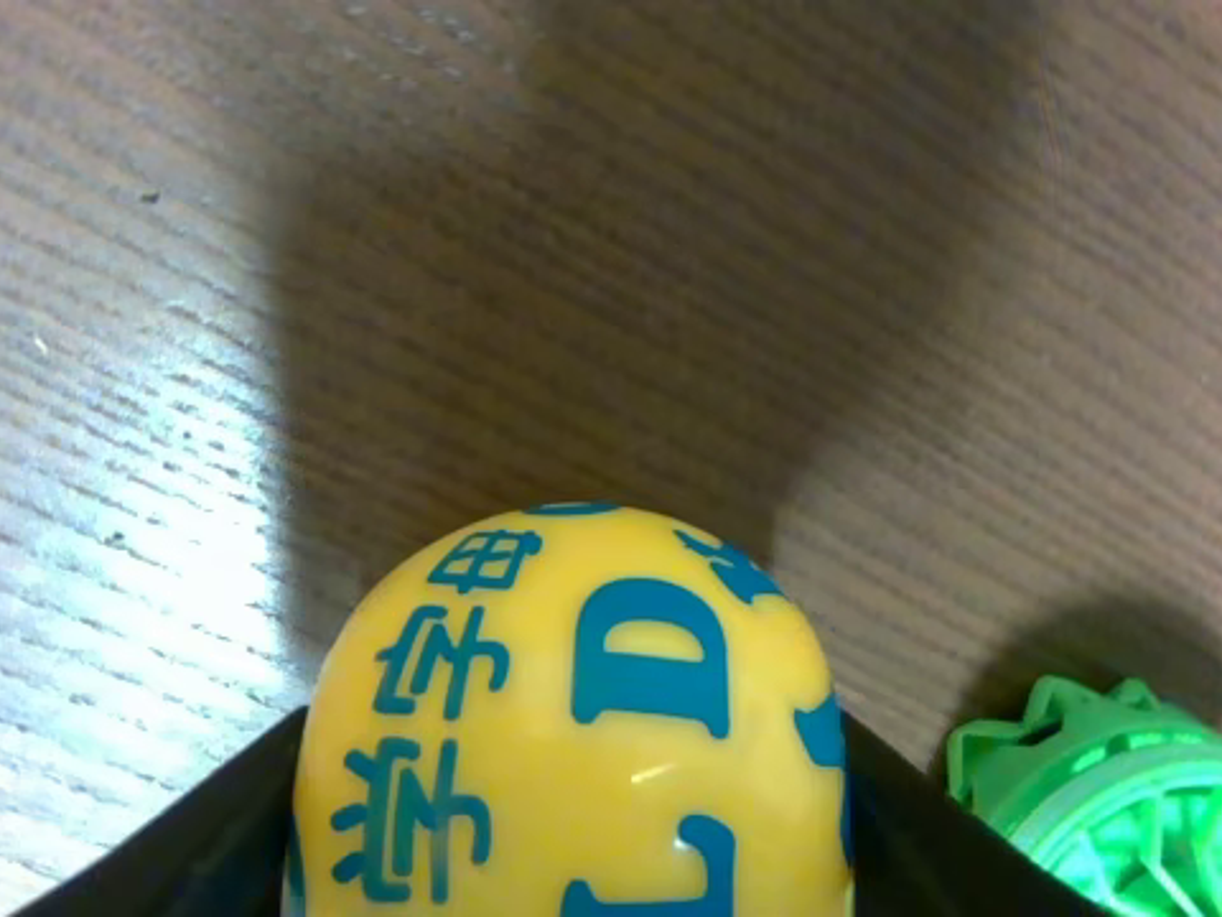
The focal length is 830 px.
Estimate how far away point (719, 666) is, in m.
0.07
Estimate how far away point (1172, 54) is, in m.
0.11
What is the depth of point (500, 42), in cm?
9.6
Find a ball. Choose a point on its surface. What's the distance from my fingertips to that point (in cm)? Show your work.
Where the fingertips would meet: at (548, 752), depth ~ 9.5 cm
Ball: at (576, 737), depth ~ 6.5 cm
Ahead = object depth - fingertip depth = 6.5 - 9.5 = -3.0 cm
Right of the fingertips ~ 0.3 cm
Down from the fingertips ~ -1.2 cm
Distance = sqrt(ahead**2 + right**2 + down**2) = sqrt((-3.0)**2 + 0.3**2 + (-1.2)**2) = 3.2 cm
